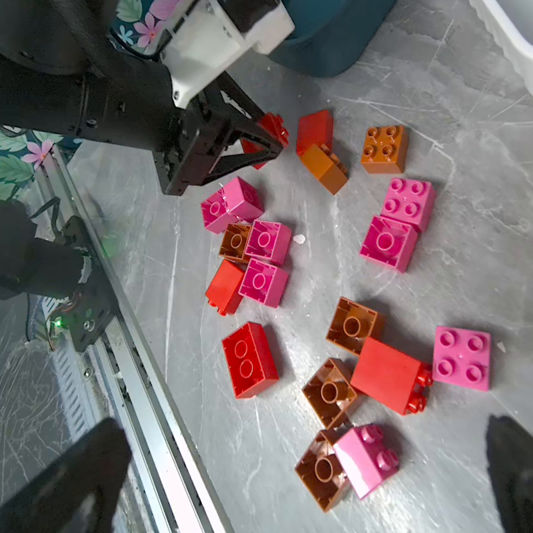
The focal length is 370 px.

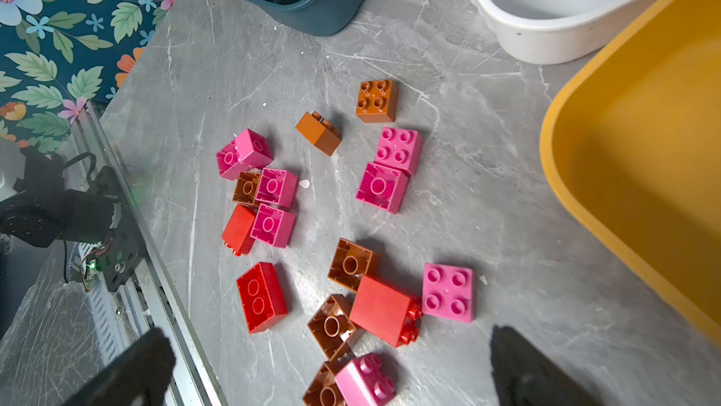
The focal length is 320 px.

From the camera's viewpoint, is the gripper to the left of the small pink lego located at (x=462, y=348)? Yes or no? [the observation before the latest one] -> Yes.
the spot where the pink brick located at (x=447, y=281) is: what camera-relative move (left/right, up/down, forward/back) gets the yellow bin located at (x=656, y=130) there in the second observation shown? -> 12.1 centimetres left, 9.4 centimetres down, 2.1 centimetres forward.
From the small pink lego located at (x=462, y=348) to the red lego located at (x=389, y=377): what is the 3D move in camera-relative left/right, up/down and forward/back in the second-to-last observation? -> 4.3 centimetres left, 1.8 centimetres down, 0.4 centimetres forward.
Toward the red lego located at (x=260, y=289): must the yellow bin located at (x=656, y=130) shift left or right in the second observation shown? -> Left.
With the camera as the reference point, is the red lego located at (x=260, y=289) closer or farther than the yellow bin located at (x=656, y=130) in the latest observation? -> Farther.
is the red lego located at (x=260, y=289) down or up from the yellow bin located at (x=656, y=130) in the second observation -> Down.
